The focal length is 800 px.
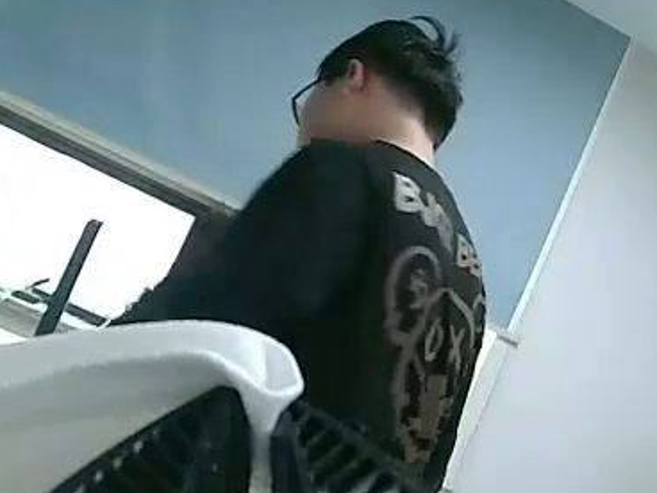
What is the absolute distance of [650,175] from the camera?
8.655ft

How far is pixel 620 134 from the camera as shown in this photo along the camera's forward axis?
2630 millimetres

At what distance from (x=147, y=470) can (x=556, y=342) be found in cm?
256.8

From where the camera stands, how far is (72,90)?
7.862ft

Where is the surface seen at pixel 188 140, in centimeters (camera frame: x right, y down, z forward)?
(-42.4, -32.0, 244.0)

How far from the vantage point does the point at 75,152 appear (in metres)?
2.396

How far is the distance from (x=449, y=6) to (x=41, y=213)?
1.404 meters

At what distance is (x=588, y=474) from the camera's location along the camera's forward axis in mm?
2541

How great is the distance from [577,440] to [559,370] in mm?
227

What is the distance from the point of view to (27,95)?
2373mm

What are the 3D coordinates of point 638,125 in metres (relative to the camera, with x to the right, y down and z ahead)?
(0.988, -0.382, 2.642)

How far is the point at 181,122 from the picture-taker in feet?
8.005

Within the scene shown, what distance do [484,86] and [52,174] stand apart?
1354 millimetres

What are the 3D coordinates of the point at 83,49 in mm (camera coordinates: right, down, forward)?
(-729, -584, 2409)

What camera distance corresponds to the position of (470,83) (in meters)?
2.570

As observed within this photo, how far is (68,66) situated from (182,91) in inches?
13.37

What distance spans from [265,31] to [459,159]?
0.718 metres

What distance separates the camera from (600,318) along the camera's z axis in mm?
2580
